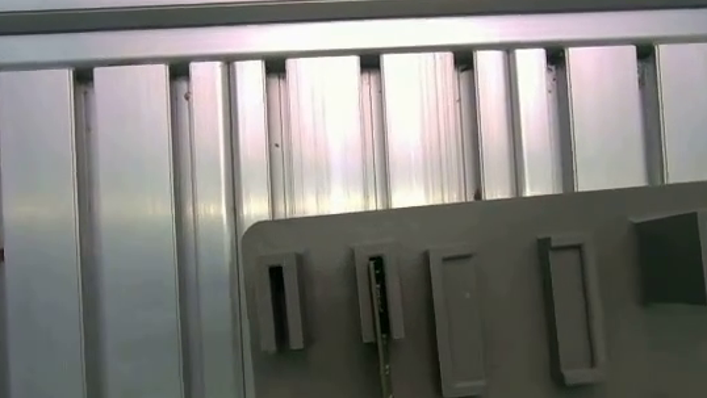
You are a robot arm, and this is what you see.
> Could you tell me the width of the grey holder block located at [567, 259]?
(A) 0.4 inches
(B) 0.8 inches
B
> Estimate the camera's range to the grey holder block located at [567, 259].
(A) 8.0 inches
(B) 13.9 inches
A
> So how long's the grey holder block located at [567, 259]?
(A) 10.0 inches
(B) 2.3 inches
(C) 4.8 inches
B
